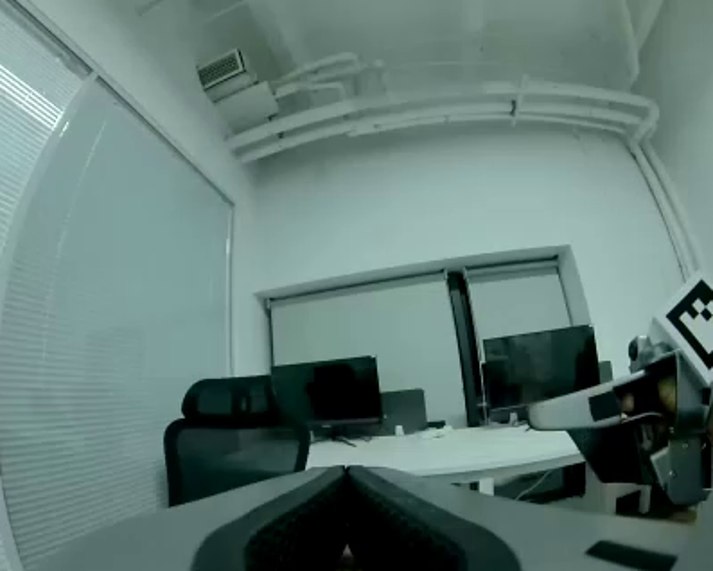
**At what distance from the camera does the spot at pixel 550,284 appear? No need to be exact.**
185 cm

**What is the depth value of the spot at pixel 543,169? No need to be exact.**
196 cm

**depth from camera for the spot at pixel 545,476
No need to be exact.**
141 cm

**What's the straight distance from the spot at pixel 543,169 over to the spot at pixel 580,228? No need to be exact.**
57 cm

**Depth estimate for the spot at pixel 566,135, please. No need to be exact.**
205 cm

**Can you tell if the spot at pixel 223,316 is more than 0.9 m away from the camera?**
Yes

